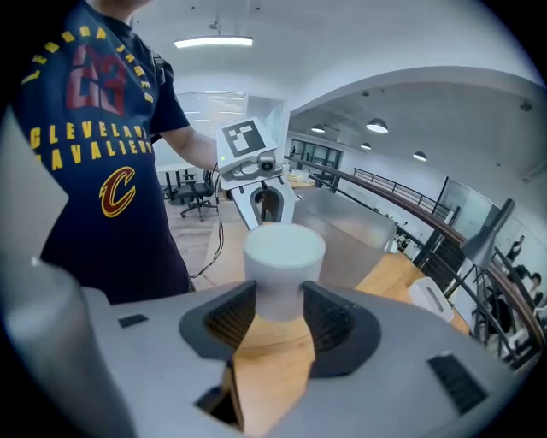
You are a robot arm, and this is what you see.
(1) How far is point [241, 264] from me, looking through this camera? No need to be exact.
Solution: 0.4 m
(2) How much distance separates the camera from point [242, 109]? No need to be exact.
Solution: 2.4 m
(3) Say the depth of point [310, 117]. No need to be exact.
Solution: 4.7 m
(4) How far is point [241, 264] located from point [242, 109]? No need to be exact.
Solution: 3.4 m
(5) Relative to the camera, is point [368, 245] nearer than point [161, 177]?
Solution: Yes
